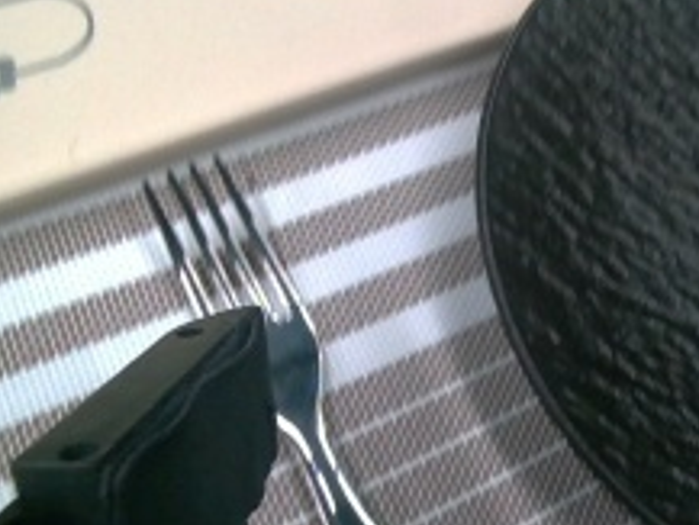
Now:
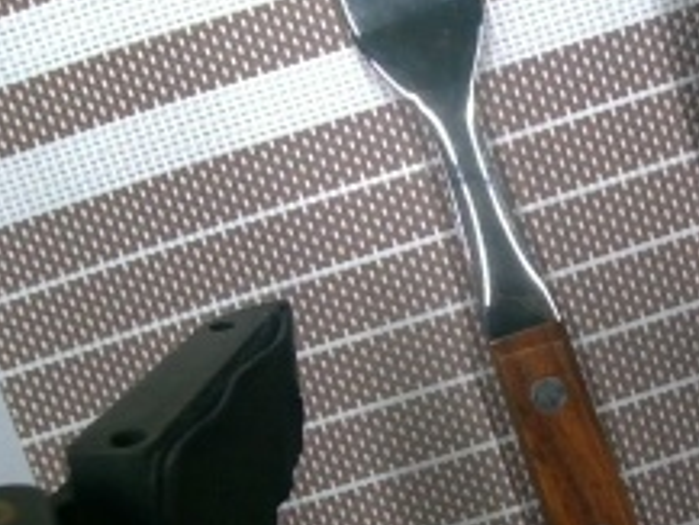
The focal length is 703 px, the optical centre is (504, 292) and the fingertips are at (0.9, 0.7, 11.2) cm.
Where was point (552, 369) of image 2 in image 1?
out of view
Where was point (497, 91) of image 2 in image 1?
[337, 406]
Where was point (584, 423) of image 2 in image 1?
out of view
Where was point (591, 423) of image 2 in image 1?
out of view
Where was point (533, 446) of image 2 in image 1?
out of view
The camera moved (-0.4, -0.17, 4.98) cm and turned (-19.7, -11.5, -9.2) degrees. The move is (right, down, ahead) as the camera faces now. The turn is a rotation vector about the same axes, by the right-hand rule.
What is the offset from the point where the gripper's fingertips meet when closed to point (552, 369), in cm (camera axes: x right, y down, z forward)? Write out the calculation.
Match in image 1: out of view, so can't triangulate
Estimated depth ≈ 12.1 cm
Right of the camera = (x − centre x) × depth / focal length = (552 − 504) × 12.1 / 703 = 0.8 cm
Down from the camera = (y − centre y) × depth / focal length = (369 − 292) × 12.1 / 703 = 1.3 cm
Offset = (right, down, depth) − fingertips = (0.8, 1.3, 12.1) − (0.9, 0.7, 11.2) = (-0.1, 0.6, 0.9) cm
Between the fingers? maybe
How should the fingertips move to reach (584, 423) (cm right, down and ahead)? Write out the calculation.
Match in image 1: out of view, so can't triangulate
Estimated depth ≈ 12.1 cm
Right of the camera = (x − centre x) × depth / focal length = (584 − 504) × 12.1 / 703 = 1.4 cm
Down from the camera = (y − centre y) × depth / focal length = (423 − 292) × 12.1 / 703 = 2.3 cm
Offset = (right, down, depth) − fingertips = (1.4, 2.3, 12.1) − (0.9, 0.7, 11.2) = (0.5, 1.6, 0.9) cm
Between the fingers? maybe
